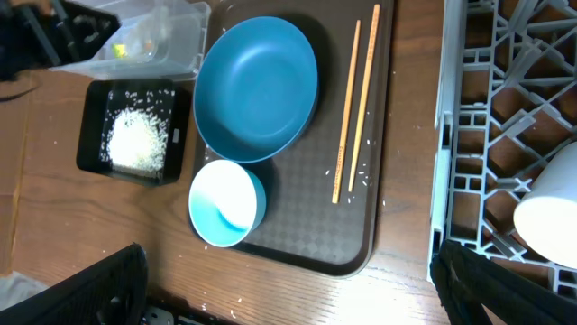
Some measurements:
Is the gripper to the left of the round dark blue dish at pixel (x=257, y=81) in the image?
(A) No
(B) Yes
A
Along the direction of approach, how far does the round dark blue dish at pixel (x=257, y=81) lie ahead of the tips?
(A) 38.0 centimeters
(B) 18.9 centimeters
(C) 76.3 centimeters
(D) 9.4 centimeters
A
